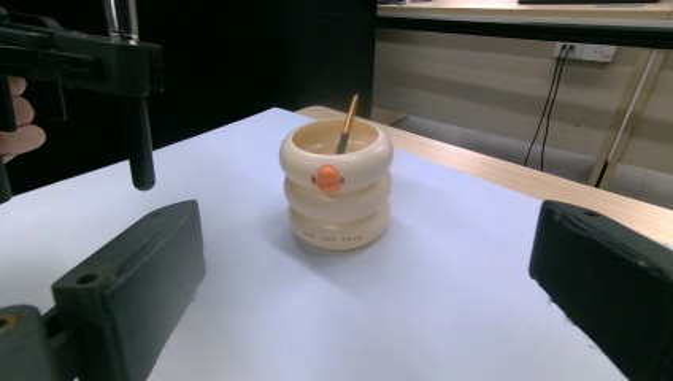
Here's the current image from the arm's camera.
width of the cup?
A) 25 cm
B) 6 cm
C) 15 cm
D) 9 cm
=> D)
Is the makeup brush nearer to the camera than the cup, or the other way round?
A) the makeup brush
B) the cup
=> B)
